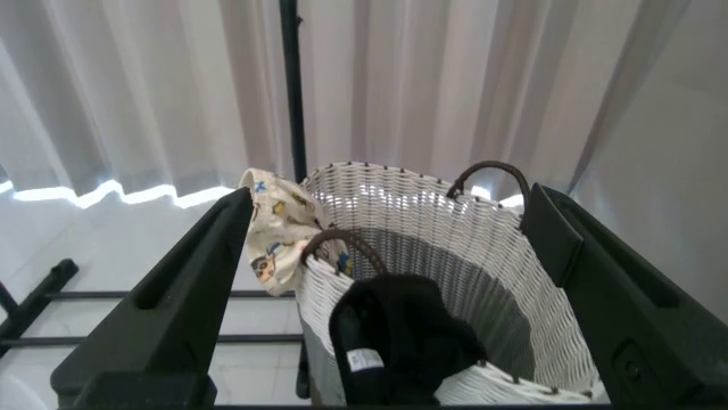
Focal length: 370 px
Along the viewing direction, how far away is the point at (424, 67)?
[1] 101 cm [2] 32 cm [3] 57 cm [4] 18 cm
1
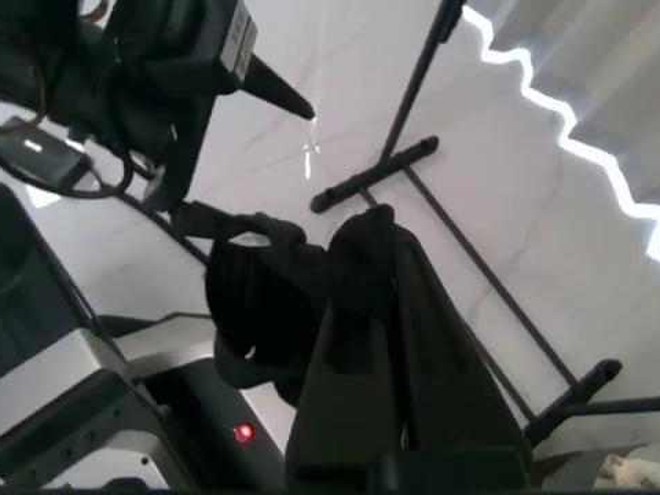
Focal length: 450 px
Along the viewing direction, how far away is the point at (521, 116)?
[1] 223 cm [2] 129 cm
2
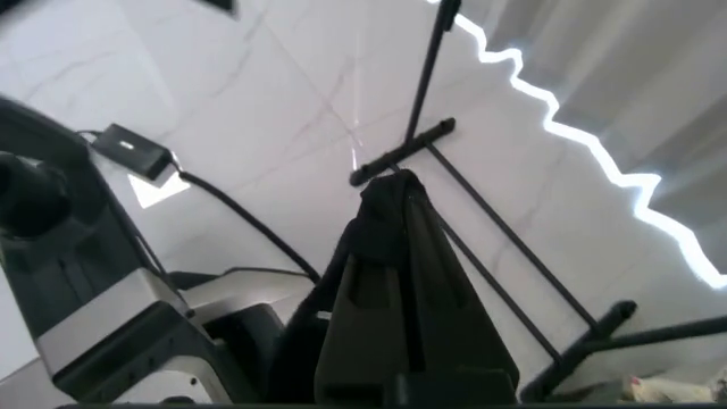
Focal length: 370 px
Along the viewing direction, how far away is the point at (209, 39)?
[1] 133 cm [2] 71 cm
1
